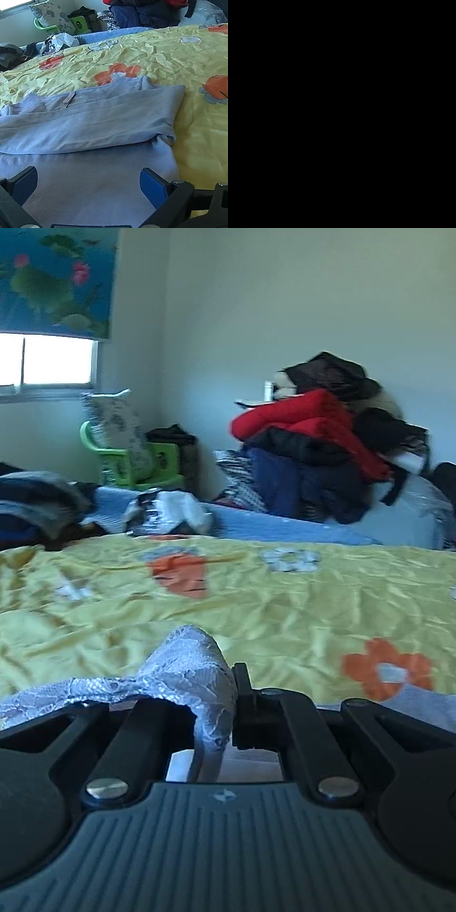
Measured from the camera, the farther of the surface at column 50, row 13 and the surface at column 61, row 2 is the surface at column 61, row 2.
The depth at the surface at column 204, row 130 is twenty-two centimetres.
Along the camera's viewing axis, the surface at column 225, row 53 is forty centimetres out.
A string stretched from the surface at column 50, row 13 to the surface at column 204, row 130 would measure two hundred twenty-seven centimetres.
Looking at the surface at column 23, row 160 and the surface at column 22, row 30, what sits nearer the lens is the surface at column 23, row 160.
